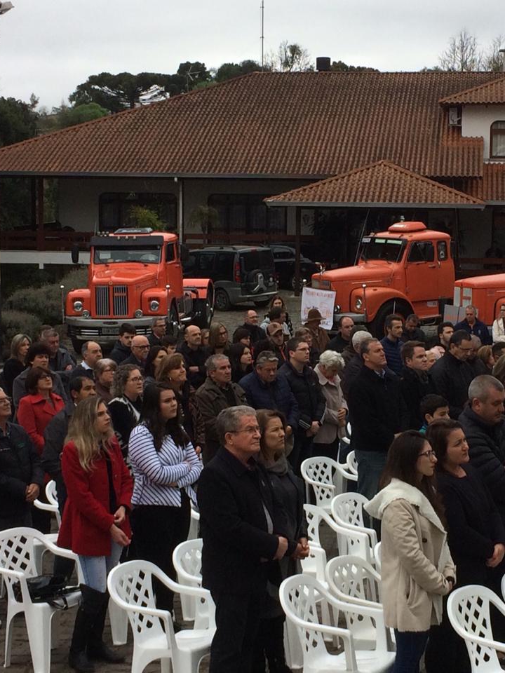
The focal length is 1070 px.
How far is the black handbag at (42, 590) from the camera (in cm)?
633.2
